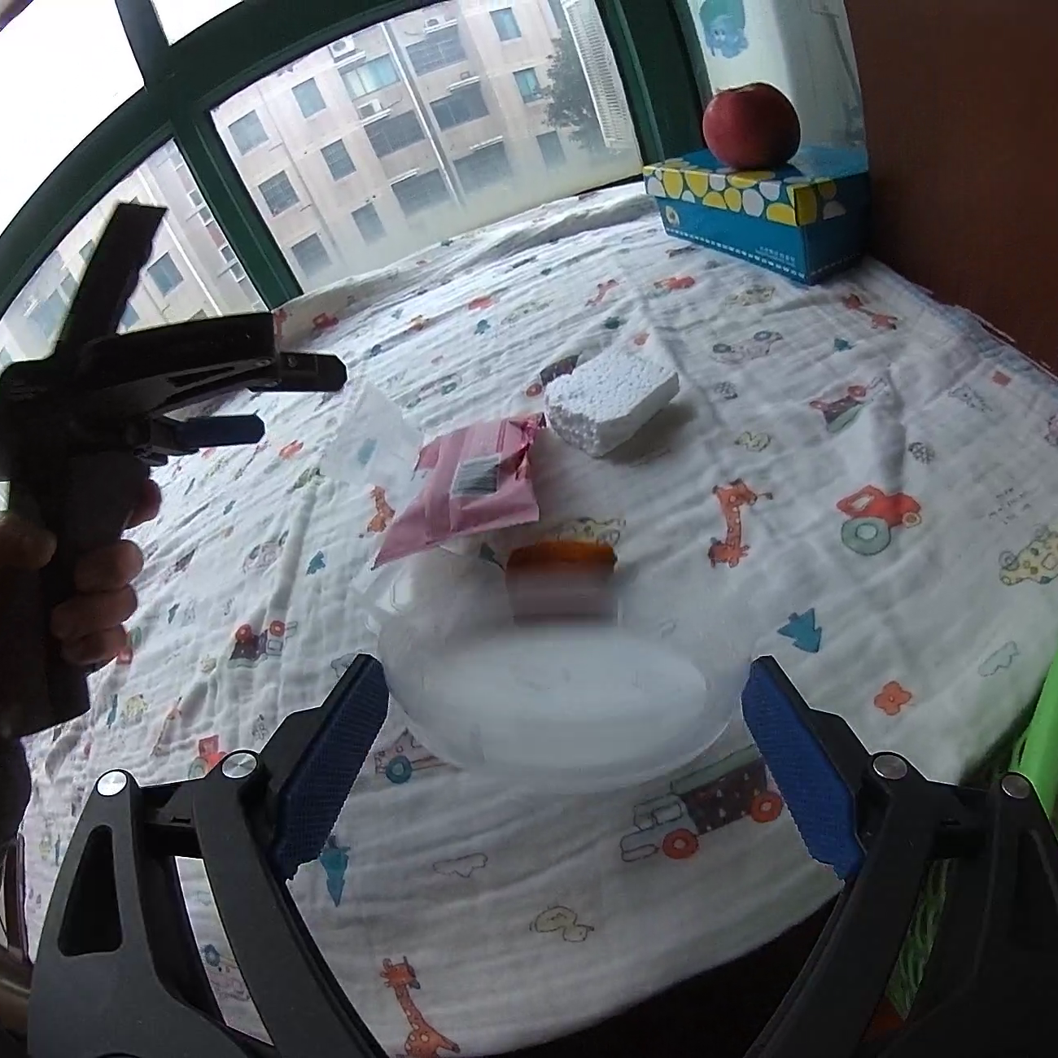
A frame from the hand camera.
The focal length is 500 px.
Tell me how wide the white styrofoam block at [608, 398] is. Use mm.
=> 74 mm
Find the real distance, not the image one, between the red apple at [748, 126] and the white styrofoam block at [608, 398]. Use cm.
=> 28.5 cm
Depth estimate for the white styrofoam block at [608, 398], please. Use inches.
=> 10.5 in
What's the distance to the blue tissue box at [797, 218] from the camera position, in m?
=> 0.289 m
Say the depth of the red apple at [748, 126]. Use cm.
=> 29.0 cm
